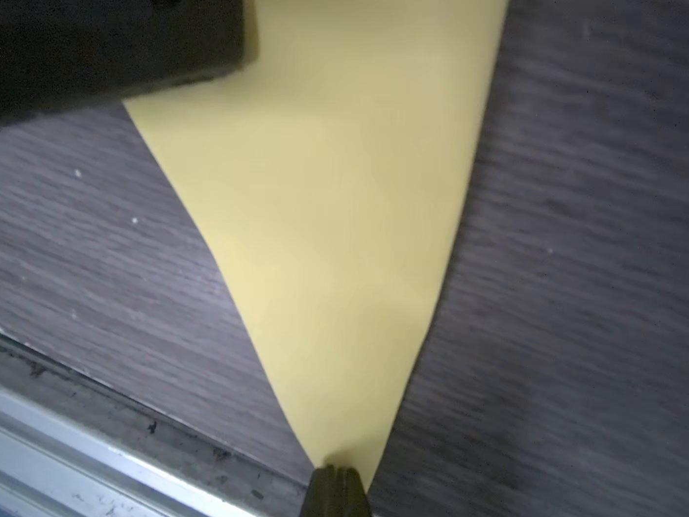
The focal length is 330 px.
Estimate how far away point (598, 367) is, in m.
0.075
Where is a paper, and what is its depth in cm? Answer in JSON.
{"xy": [347, 255], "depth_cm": 8.0}
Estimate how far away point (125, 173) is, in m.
0.091
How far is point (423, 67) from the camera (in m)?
0.066
